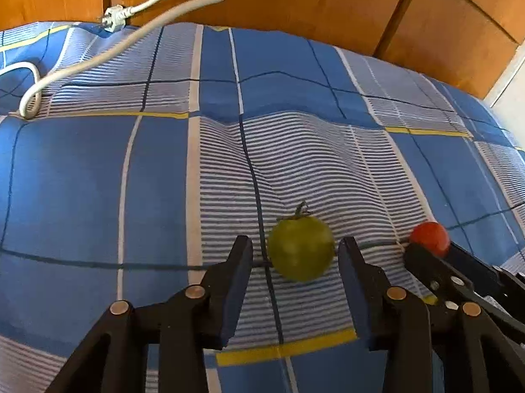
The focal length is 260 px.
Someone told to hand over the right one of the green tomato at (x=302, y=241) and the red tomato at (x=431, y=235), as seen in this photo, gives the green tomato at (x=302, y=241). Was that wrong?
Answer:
yes
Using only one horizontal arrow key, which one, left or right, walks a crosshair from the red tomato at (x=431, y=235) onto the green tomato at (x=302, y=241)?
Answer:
left
